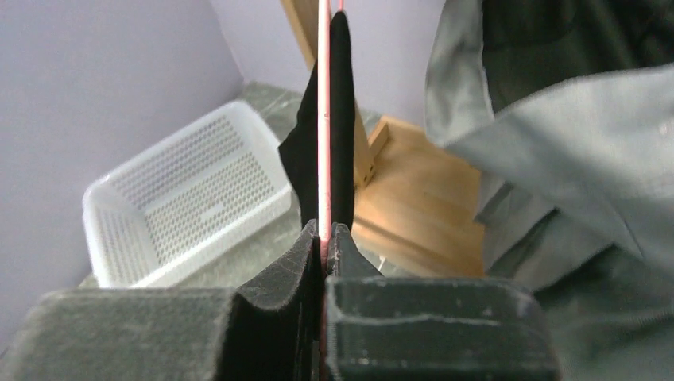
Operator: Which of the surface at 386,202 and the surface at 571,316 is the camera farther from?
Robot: The surface at 386,202.
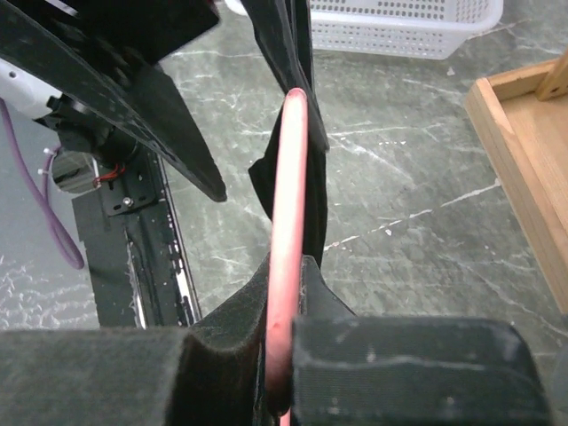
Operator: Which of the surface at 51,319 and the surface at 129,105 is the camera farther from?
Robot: The surface at 51,319.
